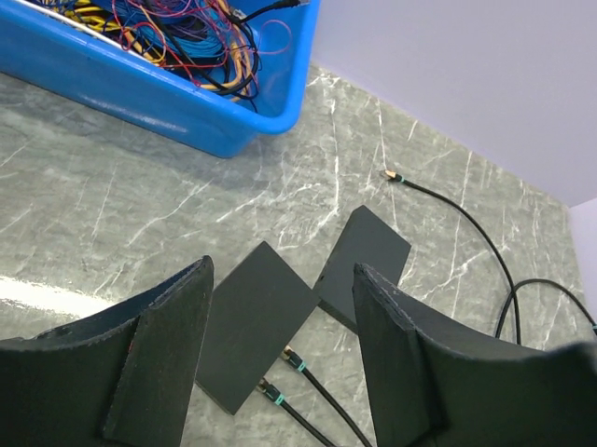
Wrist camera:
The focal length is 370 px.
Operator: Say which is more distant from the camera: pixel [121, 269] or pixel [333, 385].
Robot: It would be pixel [333, 385].
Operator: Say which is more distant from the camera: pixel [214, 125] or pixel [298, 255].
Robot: It would be pixel [298, 255].
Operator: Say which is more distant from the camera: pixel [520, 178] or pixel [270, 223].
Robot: It would be pixel [520, 178].
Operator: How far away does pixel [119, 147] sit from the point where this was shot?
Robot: Close to 412 millimeters.
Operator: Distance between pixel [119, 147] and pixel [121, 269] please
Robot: Around 142 millimeters, point to point.
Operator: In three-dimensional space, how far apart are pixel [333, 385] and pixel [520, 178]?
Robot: Somewhere around 659 millimeters.
